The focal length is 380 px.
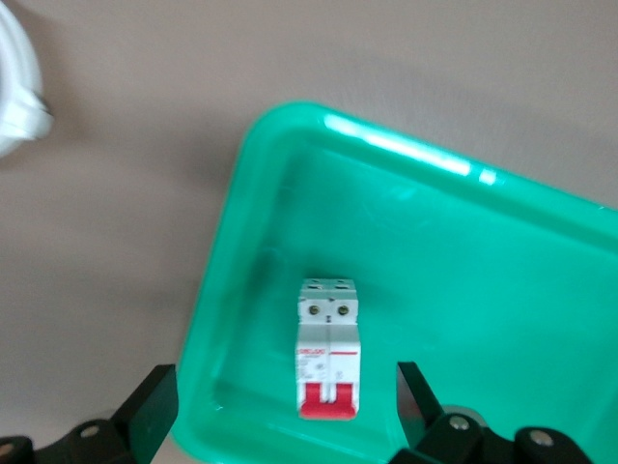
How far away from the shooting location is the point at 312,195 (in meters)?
0.25

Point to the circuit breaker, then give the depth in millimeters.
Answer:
[326,349], 209 millimeters

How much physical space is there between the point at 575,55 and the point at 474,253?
0.447 feet

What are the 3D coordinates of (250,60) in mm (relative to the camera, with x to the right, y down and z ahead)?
(-39, -110, 237)

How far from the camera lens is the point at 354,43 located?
0.760 ft

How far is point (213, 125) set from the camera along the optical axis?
24.7 cm

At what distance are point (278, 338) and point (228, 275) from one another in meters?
0.07

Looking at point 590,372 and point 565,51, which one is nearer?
point 565,51

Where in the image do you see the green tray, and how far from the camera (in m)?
[290, 174], 0.251 m

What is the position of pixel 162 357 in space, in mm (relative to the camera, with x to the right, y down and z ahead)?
(-115, 96, 288)

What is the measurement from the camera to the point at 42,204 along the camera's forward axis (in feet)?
0.87

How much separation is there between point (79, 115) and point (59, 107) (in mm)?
14

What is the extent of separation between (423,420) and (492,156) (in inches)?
7.42

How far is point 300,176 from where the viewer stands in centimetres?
25.1

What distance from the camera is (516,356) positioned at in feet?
0.89

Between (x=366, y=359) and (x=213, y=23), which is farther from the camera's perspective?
(x=366, y=359)

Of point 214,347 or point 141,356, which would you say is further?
point 141,356

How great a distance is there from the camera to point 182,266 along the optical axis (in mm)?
270

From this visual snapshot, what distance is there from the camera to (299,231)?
0.852 ft
